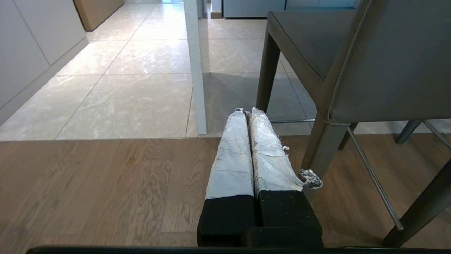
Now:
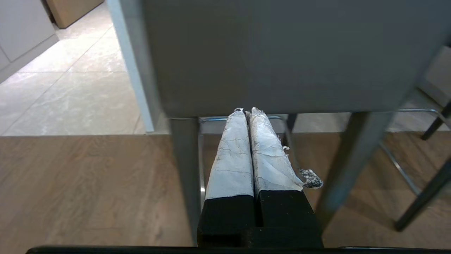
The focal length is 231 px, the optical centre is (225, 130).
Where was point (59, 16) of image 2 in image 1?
[86, 19]
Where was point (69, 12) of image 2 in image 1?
[95, 15]
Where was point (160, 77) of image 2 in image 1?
[351, 82]
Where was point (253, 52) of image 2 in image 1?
out of view
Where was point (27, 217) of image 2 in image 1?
[100, 222]
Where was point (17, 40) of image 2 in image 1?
[56, 43]
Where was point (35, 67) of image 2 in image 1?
[71, 70]
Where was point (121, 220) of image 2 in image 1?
[194, 224]
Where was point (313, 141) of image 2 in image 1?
[366, 143]
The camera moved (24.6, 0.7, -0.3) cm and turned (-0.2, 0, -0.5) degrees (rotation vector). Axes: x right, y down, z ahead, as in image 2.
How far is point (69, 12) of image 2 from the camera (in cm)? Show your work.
Same point in image 1: (95, 15)
Lens distortion: small
With the camera's turn undone = (95, 15) rotated by (0.2, 0, 0.5) degrees = (96, 13)
Disparity in x = 96 - 69 = 27 px
Pixels from centre = 96 - 225 = -129 px
Depth = (focal length * move right - pixels from centre * move ahead) / disparity = (231 * 24.6 - (-129) * (-0.3)) / 27 = (5682.6 - 38.7) / 27 = 5643.9 / 27 = 209.0 cm
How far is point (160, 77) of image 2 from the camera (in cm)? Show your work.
Same point in image 1: (351, 82)
Lens distortion: small
With the camera's turn undone = (351, 82) rotated by (0.2, 0, 0.5) degrees = (352, 82)
Disparity in x = 352 - 160 = 192 px
Pixels from centre = 352 - 225 = 127 px
Depth = (focal length * move right - pixels from centre * move ahead) / disparity = (231 * 24.6 - 127 * (-0.3)) / 192 = (5682.6 - (-38.1)) / 192 = 5720.7 / 192 = 29.8 cm
